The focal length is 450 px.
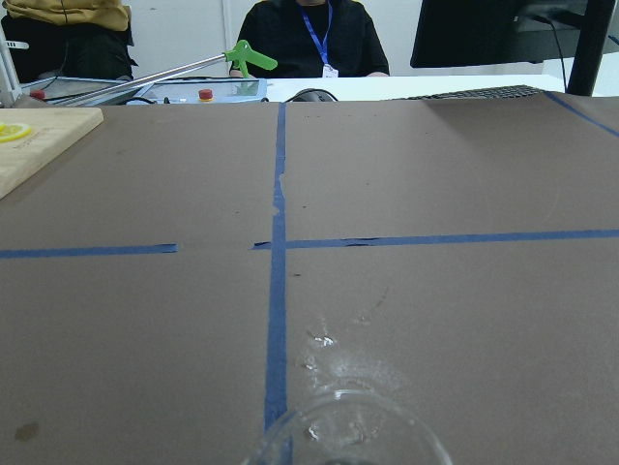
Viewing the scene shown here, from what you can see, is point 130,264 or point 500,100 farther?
point 500,100

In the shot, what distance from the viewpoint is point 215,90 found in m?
1.044

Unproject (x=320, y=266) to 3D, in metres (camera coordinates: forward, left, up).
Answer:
(0.294, -0.007, -0.024)

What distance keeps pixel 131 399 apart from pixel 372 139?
398 millimetres

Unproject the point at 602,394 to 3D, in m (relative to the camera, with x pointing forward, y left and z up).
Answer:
(0.205, -0.134, -0.075)

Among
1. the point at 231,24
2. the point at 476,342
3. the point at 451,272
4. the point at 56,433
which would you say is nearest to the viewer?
the point at 56,433

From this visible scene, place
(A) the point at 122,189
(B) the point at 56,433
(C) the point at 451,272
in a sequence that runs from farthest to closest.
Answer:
(A) the point at 122,189 → (C) the point at 451,272 → (B) the point at 56,433

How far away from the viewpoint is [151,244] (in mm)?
319

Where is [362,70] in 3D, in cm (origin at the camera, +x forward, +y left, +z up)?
(159.9, -18.4, 57.4)

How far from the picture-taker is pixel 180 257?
0.305 meters

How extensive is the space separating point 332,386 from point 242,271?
10.8 centimetres

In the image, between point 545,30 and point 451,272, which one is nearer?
point 451,272

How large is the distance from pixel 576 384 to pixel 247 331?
0.537 ft

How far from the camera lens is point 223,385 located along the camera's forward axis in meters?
0.210

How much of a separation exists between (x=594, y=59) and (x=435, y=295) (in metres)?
0.655

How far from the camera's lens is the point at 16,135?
1.535 feet

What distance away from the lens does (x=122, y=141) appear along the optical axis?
51.4 centimetres

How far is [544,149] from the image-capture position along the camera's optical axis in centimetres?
49.0

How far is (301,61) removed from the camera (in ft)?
5.071

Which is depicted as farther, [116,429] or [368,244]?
[368,244]

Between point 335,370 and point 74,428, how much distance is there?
0.383 ft

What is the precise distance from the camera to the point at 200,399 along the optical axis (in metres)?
0.203

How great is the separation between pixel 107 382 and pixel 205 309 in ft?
0.209
